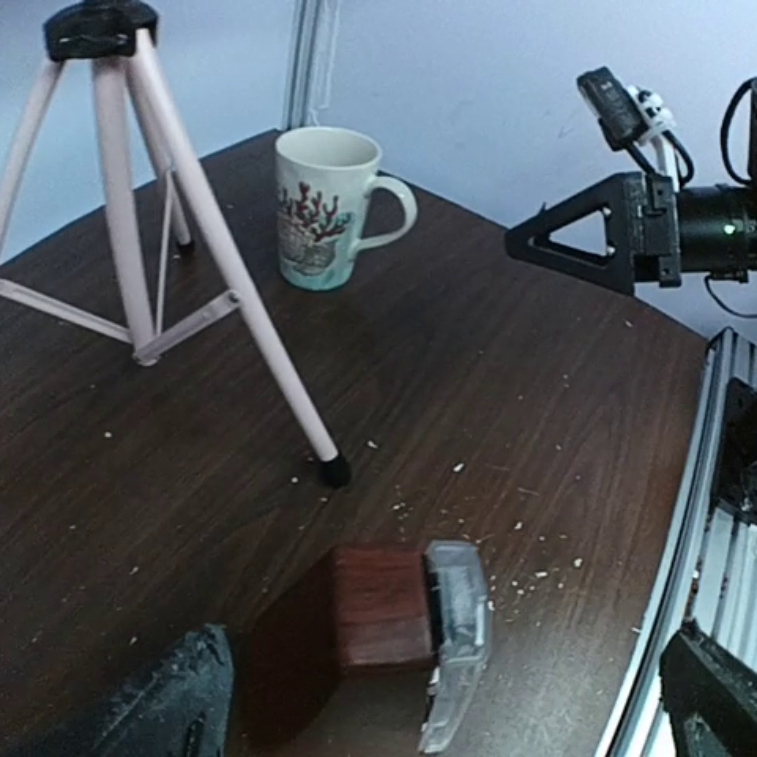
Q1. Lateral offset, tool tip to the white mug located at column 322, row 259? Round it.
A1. 12 cm left

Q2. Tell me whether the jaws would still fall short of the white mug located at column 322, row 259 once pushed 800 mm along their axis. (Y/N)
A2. N

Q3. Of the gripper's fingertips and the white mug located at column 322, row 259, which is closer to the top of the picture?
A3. the white mug located at column 322, row 259

